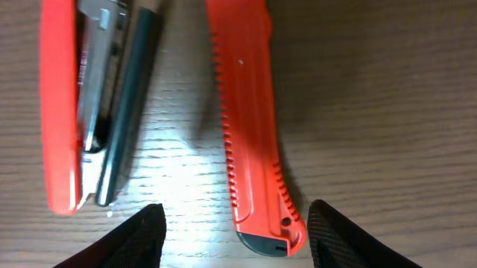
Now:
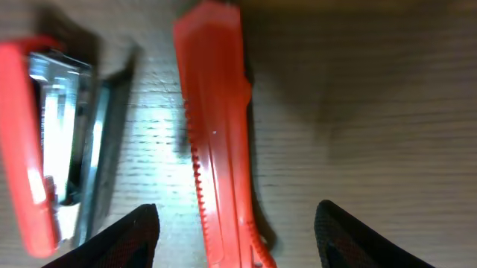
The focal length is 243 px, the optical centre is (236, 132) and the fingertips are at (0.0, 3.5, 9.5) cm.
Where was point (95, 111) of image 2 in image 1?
[128, 48]
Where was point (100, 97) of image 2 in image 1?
[134, 31]
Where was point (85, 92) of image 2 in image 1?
[120, 31]
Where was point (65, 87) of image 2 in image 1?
[105, 19]
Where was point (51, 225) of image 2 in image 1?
[75, 179]
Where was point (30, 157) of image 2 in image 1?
[66, 93]
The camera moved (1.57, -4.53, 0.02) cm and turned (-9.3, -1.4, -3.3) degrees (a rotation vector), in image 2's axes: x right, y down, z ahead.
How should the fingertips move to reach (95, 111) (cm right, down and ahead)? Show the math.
Same point in image 1: (128, 48)
Lens distortion: small
With the camera's turn undone = (128, 48) rotated by (9.3, 1.4, 3.3) degrees = (134, -5)
Disparity in y = -5 - 111 = -116 px
Pixels from centre = -5 - 132 = -137 px
Depth = (focal length · move down - pixels from centre · move ahead) / disparity = (243 · (-4.53) - (-137) · 0.02) / (-116) = (-1100.79 - (-2.74)) / (-116) = -1098.05 / (-116) = 9.5 cm
Right of the camera = (x - centre x) · depth / focal length = (95 - 236) · 9.5 / 243 = -5.5 cm
Down from the camera = (y - centre y) · depth / focal length = (111 - 132) · 9.5 / 243 = -0.8 cm
From the fingertips = (right, down, depth) - fingertips = (-5.5, -0.8, 9.5) - (0.0, 3.5, 9.5) = (-5.5, -4.3, 0.0) cm
Would the fingertips close on that exact spot? no
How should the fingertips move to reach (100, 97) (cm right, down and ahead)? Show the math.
Same point in image 1: (134, 31)
Lens distortion: small
With the camera's turn undone = (134, 31) rotated by (9.3, 1.4, 3.3) degrees = (140, -24)
Disparity in y = -24 - 97 = -121 px
Pixels from centre = -24 - 132 = -156 px
Depth = (focal length · move down - pixels from centre · move ahead) / disparity = (243 · (-4.53) - (-156) · 0.02) / (-121) = (-1100.79 - (-3.12)) / (-121) = -1097.67 / (-121) = 9.1 cm
Right of the camera = (x - centre x) · depth / focal length = (100 - 236) · 9.1 / 243 = -5.1 cm
Down from the camera = (y - centre y) · depth / focal length = (97 - 132) · 9.1 / 243 = -1.3 cm
From the fingertips = (right, down, depth) - fingertips = (-5.1, -1.3, 9.1) - (0.0, 3.5, 9.5) = (-5.1, -4.8, -0.4) cm
Would the fingertips close on that exact spot? no
